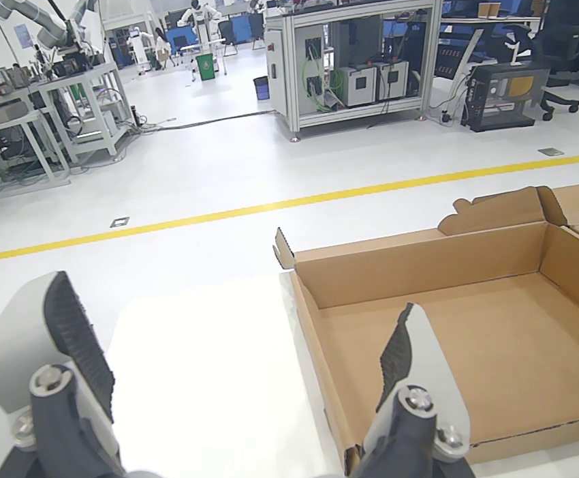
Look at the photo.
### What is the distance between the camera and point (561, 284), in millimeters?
About 417 millimeters.

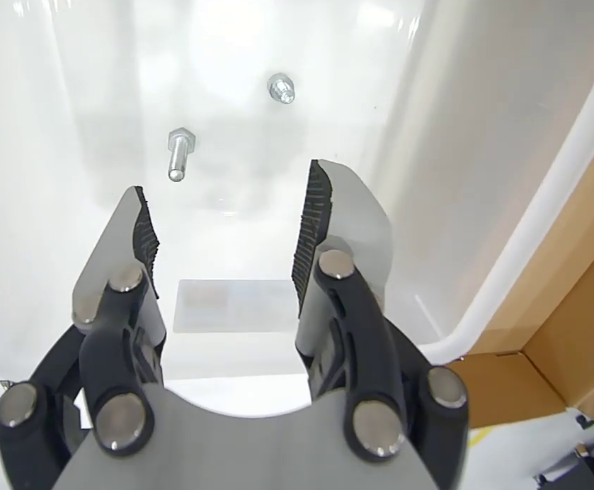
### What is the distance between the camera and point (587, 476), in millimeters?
About 3322 millimeters.

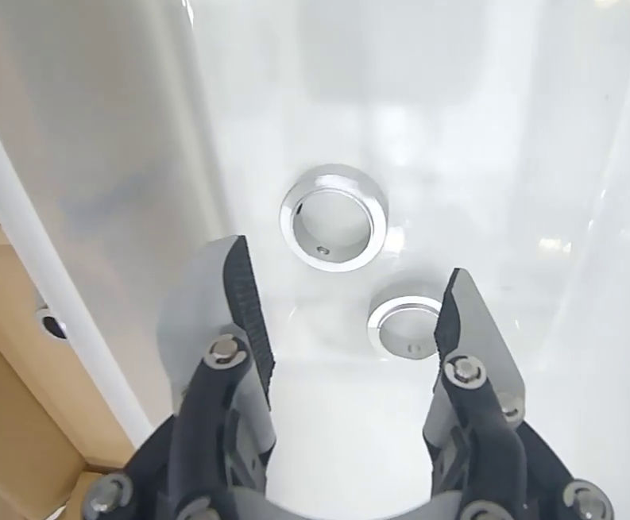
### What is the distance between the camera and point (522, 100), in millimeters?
About 145 millimeters.

